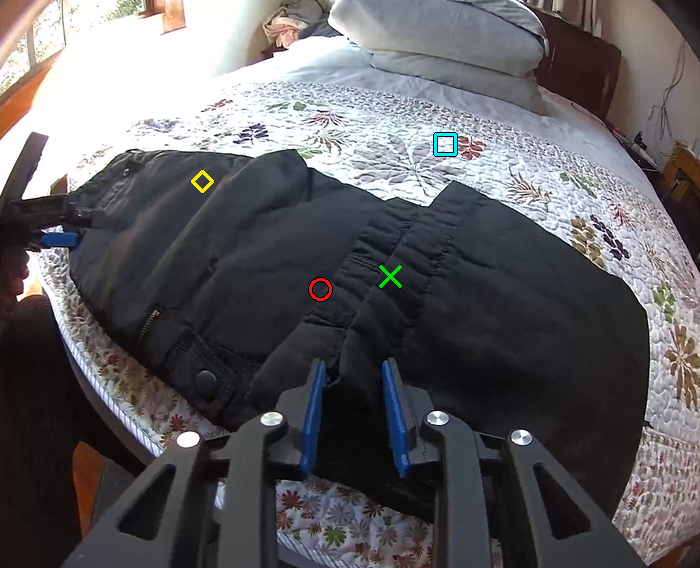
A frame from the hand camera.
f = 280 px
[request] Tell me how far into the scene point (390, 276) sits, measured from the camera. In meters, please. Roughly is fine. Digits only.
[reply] 0.15
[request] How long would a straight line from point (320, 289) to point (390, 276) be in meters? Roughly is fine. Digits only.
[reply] 0.05
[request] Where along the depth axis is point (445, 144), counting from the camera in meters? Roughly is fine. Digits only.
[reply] 0.42
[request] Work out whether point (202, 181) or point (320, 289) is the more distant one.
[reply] point (202, 181)
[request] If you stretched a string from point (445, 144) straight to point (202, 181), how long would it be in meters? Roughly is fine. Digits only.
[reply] 0.39
